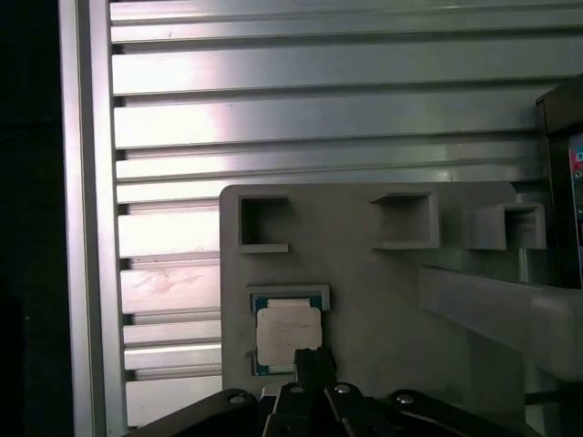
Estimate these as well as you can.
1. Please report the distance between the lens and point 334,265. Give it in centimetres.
26
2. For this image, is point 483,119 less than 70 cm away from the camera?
Yes
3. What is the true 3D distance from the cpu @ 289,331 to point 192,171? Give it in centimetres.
13
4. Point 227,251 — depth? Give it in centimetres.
26
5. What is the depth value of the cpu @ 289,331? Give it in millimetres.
240
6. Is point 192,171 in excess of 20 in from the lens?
No
